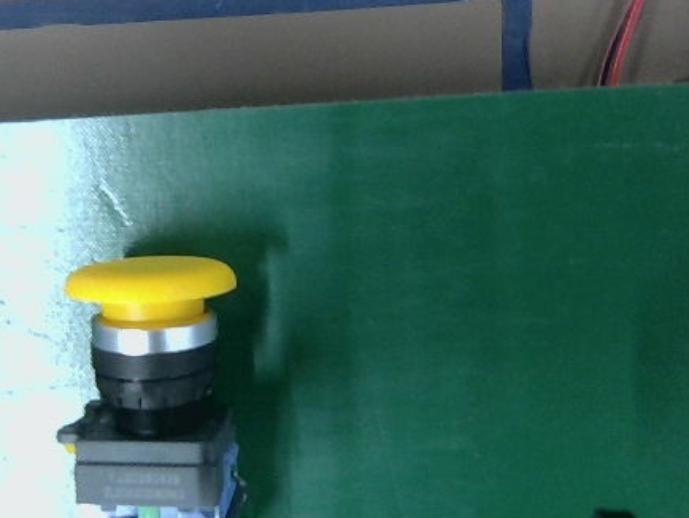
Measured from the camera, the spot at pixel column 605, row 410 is one hundred ninety-four millimetres away.
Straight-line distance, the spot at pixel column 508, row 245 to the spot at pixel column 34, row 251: one hundred twenty-four millimetres.
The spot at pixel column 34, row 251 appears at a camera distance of one hundred ninety-one millimetres.
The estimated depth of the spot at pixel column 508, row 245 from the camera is one hundred ninety millimetres.
